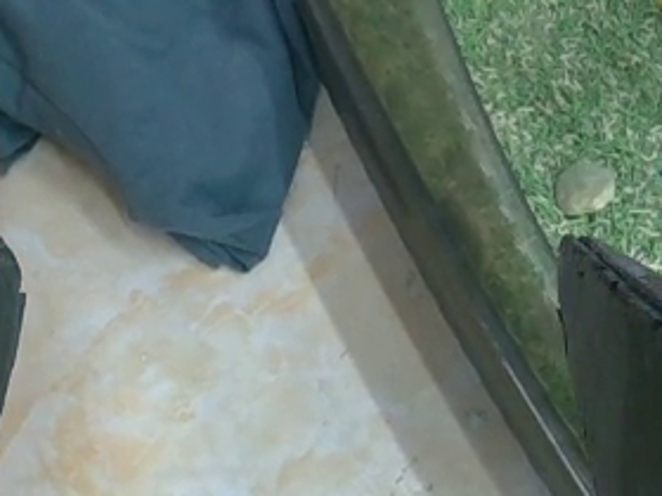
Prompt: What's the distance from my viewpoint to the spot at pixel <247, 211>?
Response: Close to 387 millimetres.

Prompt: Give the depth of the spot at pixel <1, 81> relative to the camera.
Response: The depth is 360 millimetres.

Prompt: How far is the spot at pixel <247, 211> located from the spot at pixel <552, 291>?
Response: ~128 millimetres

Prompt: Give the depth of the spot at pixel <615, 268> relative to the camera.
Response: The depth is 128 millimetres.

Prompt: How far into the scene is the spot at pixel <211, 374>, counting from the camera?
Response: Around 381 millimetres.

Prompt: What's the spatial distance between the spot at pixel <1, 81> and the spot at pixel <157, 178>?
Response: That's roughly 74 millimetres.

